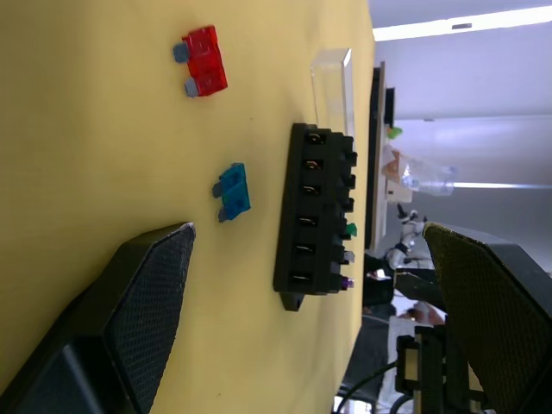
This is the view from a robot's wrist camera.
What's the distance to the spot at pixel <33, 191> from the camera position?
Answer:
6.0 cm.
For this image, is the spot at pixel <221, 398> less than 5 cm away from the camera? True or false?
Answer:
False.
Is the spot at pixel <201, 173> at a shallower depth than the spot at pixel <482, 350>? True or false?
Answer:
False.
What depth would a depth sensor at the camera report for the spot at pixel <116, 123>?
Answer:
7.6 cm.
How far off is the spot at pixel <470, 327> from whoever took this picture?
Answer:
7.6 cm.
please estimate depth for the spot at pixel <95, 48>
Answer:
6.9 cm.
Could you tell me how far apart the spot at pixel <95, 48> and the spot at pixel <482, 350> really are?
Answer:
10.4 cm.
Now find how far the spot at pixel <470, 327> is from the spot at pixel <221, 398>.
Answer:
9.4 cm.
